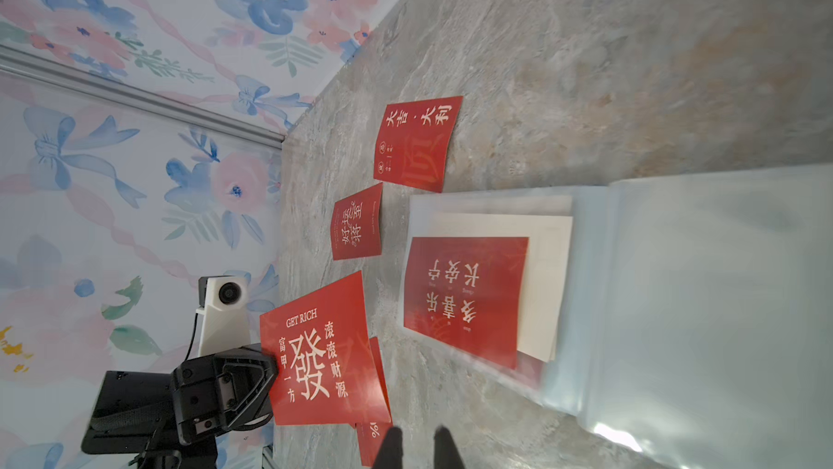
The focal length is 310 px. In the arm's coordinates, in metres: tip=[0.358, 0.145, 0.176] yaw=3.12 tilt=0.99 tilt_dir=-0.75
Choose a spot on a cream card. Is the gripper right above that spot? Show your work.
Cream card: pixel (547, 277)
Spot straight below the gripper: (602, 377)
Error right in the image ≈ -0.030 m
Error up in the image ≈ 0.059 m
Image right, in the arm's axes = (cos(yaw), sin(yaw)) = (cos(3.12), sin(3.12)) = (-1.000, 0.022)
Image up, in the arm's axes = (-sin(yaw), cos(yaw)) = (-0.022, -1.000)
Move = error right × image right + error up × image up = -0.030 × (-1.000, 0.022) + 0.059 × (-0.022, -1.000) = (0.029, -0.060) m
New position = tip + move = (0.358, 0.145) + (0.029, -0.060) = (0.387, 0.085) m
Distance to move = √(0.029² + (-0.060)²) = 0.067 m
Lined up (within 0.02 m)? 0.067 ≥ 0.02, so no
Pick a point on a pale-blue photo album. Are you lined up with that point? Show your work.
Pale-blue photo album: pixel (719, 301)
Spot straight below the gripper: (602, 377)
Error right in the image ≈ 0.056 m
Error up in the image ≈ 0.042 m
Image right, in the arm's axes = (cos(yaw), sin(yaw)) = (cos(3.12), sin(3.12)) = (-1.000, 0.022)
Image up, in the arm's axes = (-sin(yaw), cos(yaw)) = (-0.022, -1.000)
Move = error right × image right + error up × image up = 0.056 × (-1.000, 0.022) + 0.042 × (-0.022, -1.000) = (-0.057, -0.041) m
New position = tip + move = (0.358, 0.145) + (-0.057, -0.041) = (0.301, 0.104) m
Distance to move = √((-0.057)² + (-0.041)²) = 0.070 m
Lined up (within 0.02 m)? 0.070 ≥ 0.02, so no
